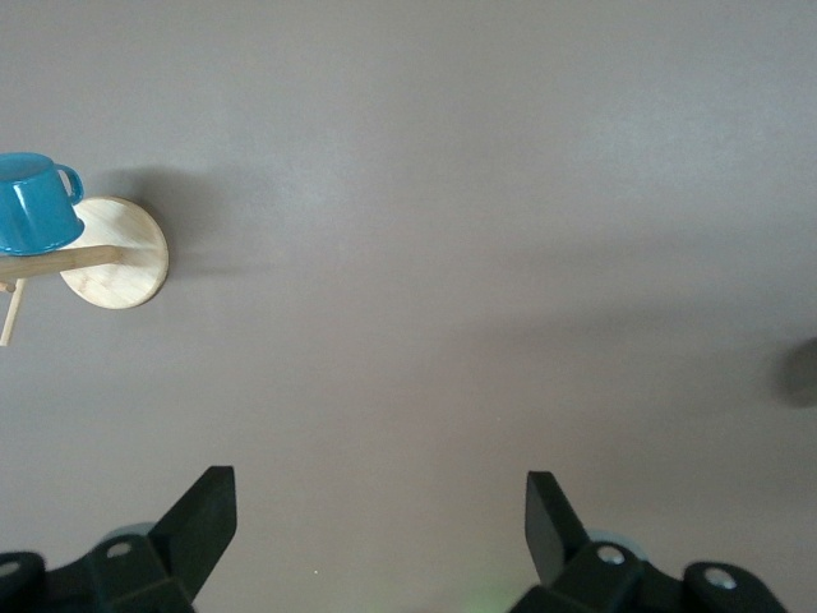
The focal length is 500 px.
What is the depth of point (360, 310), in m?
0.593
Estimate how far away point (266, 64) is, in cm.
53.8
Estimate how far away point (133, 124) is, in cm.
55.4
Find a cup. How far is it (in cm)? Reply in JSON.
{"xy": [41, 222], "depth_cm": 43.9}
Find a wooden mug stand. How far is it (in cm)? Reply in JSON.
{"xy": [115, 267], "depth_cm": 57.4}
